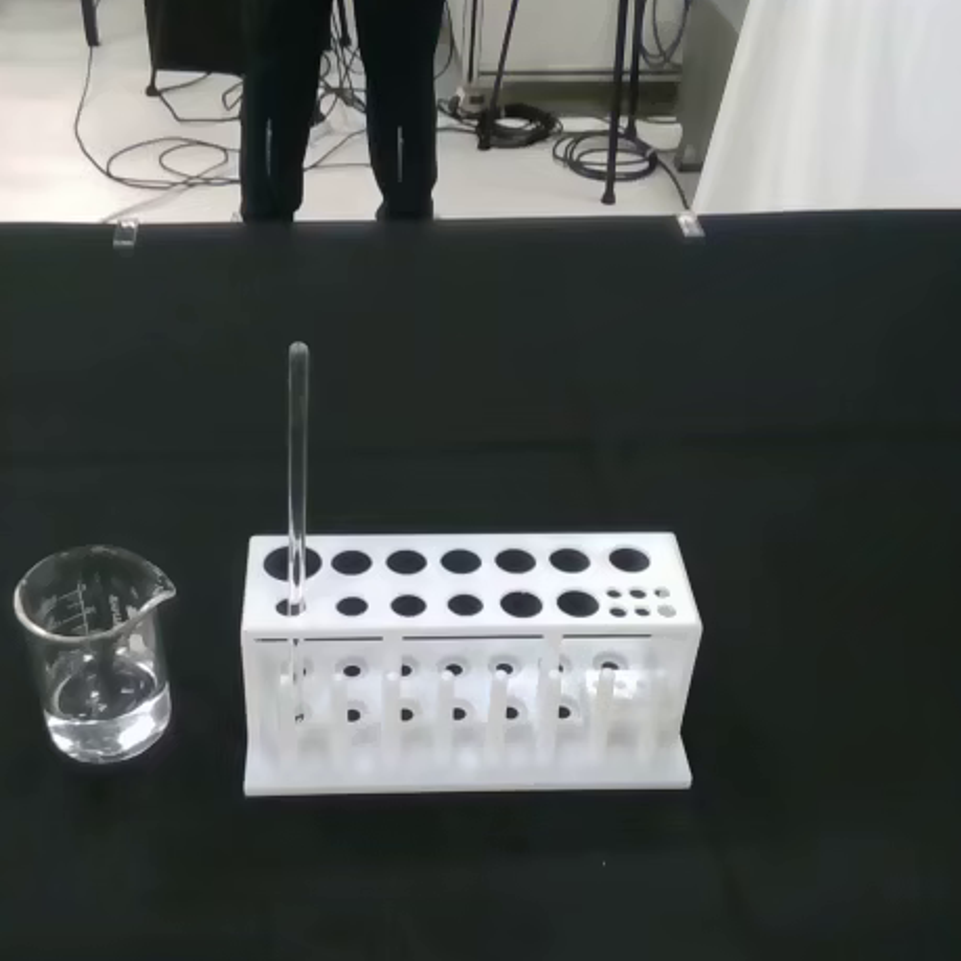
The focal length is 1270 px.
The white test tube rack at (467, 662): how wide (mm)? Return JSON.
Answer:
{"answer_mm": 132}
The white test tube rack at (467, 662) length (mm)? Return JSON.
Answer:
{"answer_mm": 227}
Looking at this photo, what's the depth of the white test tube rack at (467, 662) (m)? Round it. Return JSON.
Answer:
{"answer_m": 0.65}
